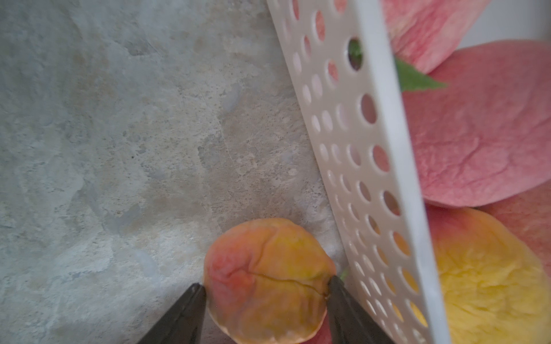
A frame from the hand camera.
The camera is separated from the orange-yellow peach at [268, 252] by 0.089m.
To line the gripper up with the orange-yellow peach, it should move 0.000m left and 0.019m up.
